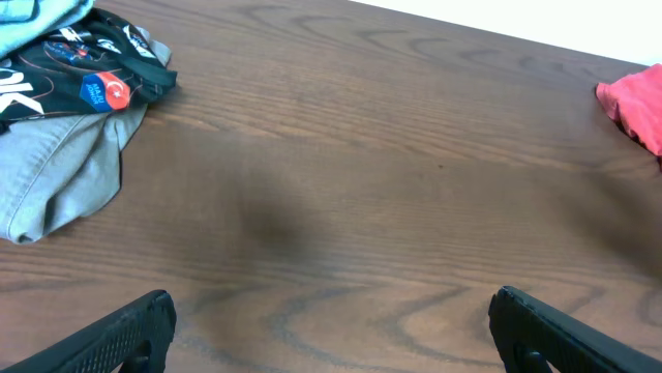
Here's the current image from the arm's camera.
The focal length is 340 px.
Q1. Side offset from my fingertips to the blue fabric located at (24, 30), in cm? Answer in JSON. Use signs: + is right.
A1. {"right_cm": -25.3}

Q2. remaining fingertip advance to the blue fabric located at (24, 30), in cm? Answer in JSON.
A2. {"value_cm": 23.0}

Q3. In the robot's wrist image, does the tool tip move up or down to aim at the blue fabric located at (24, 30)? Answer in JSON.
A3. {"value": "up"}

